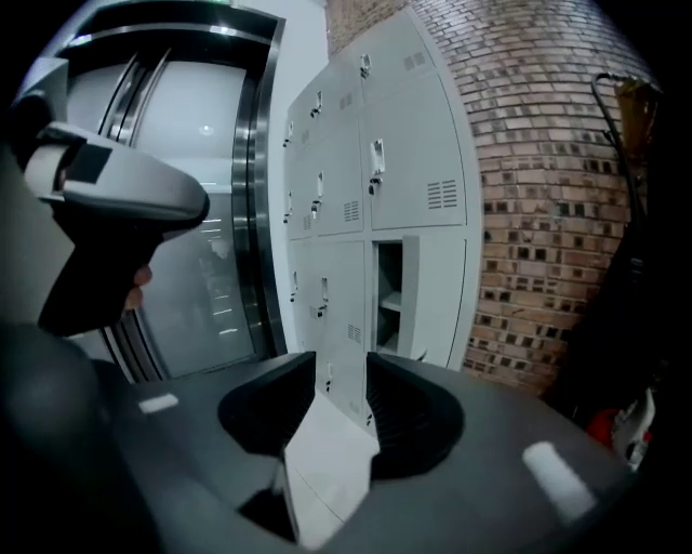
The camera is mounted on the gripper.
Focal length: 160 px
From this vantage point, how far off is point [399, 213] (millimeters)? Estimated at 404 millimeters.
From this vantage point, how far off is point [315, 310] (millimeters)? Estimated at 790 millimeters.
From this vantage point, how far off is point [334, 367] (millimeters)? Estimated at 750 millimeters.
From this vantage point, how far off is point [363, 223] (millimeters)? Estimated at 498 millimeters.
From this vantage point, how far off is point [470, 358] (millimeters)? Estimated at 640 millimeters.
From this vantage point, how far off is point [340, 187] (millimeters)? Estimated at 545 millimeters.
